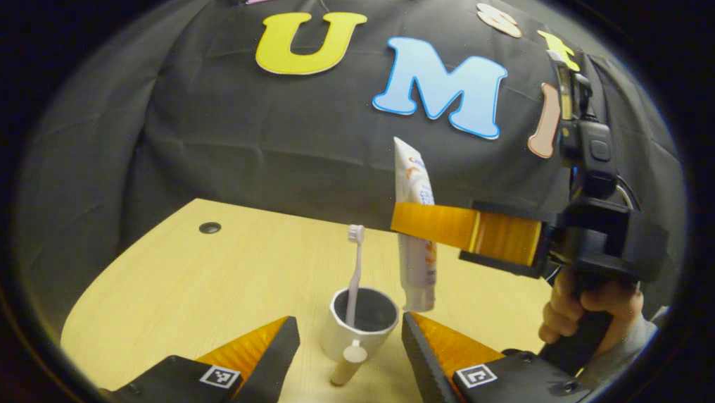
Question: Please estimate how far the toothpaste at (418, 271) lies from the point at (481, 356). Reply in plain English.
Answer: The distance is about 10.9 cm.

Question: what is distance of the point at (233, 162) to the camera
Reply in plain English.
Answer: It's about 61.2 cm away.

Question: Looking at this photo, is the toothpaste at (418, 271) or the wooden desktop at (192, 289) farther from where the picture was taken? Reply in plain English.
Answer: That's the wooden desktop.

